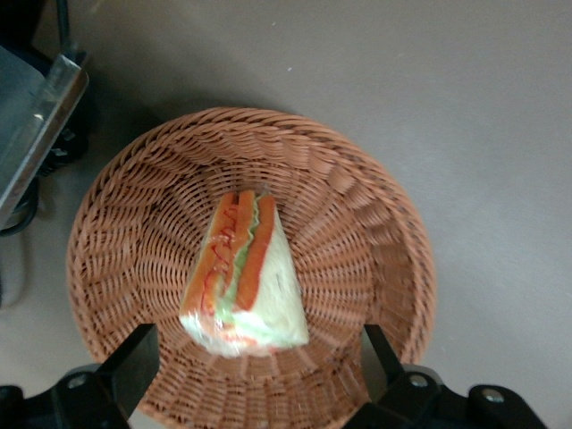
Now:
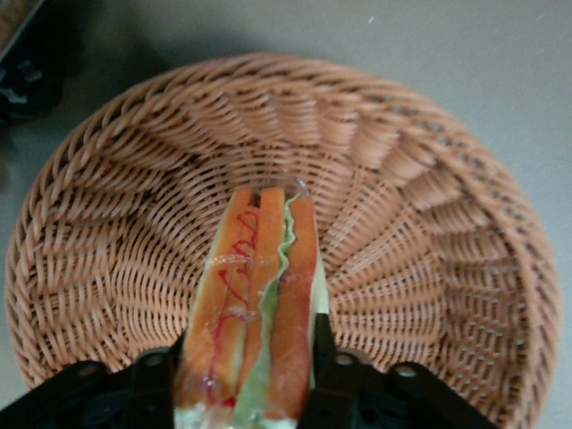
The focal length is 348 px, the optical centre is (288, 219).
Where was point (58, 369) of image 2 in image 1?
[106, 335]
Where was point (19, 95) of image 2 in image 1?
[62, 150]
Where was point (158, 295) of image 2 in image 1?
[169, 277]
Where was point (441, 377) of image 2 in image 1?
[378, 312]
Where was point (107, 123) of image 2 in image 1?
[123, 162]
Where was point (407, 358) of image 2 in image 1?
[351, 301]
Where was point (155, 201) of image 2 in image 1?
[159, 210]
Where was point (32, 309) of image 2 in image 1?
[86, 293]
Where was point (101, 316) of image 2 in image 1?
[131, 298]
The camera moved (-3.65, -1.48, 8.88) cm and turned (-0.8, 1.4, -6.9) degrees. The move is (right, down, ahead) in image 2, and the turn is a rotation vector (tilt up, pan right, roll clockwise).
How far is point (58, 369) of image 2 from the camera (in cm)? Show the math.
Match in image 1: (106, 335)
Lens distortion: small
Corrected for the turn = (106, 335) rotated by (0.8, -1.4, 6.9) degrees = (83, 308)
Parallax in y = 308 - 369 = -61 px
Pixels from centre = 308 - 219 = 89 px
Depth = (focal length · move down - pixels from centre · move ahead) / parallax = (348 · (-1.48) - 89 · 8.88) / (-61) = (-515.04 - 790.32) / (-61) = -1305.36 / (-61) = 21.4 cm
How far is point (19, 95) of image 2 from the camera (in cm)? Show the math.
Match in image 1: (62, 150)
Lens distortion: small
Corrected for the turn = (62, 150) rotated by (0.8, -1.4, 6.9) degrees = (59, 116)
Parallax in x = 59 - 19 = 40 px
Pixels from centre = 59 - 288 = -229 px
Depth = (focal length · move right - pixels from centre · move ahead) / parallax = (348 · (-3.65) - (-229) · 8.88) / 40 = (-1270.2 - (-2033.52)) / 40 = 763.32 / 40 = 19.1 cm
